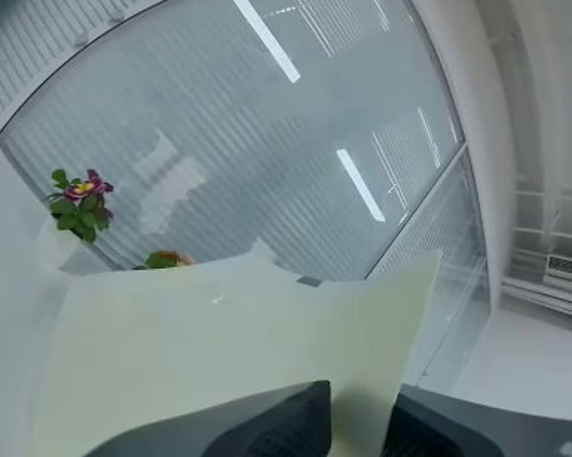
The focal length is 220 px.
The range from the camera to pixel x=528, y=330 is 1.232 meters.
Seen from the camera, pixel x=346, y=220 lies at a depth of 0.753 meters.
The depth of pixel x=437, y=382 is 1.198 meters.
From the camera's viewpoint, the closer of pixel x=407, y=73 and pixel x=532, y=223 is pixel x=407, y=73.
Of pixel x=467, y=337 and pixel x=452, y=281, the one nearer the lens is pixel x=452, y=281.
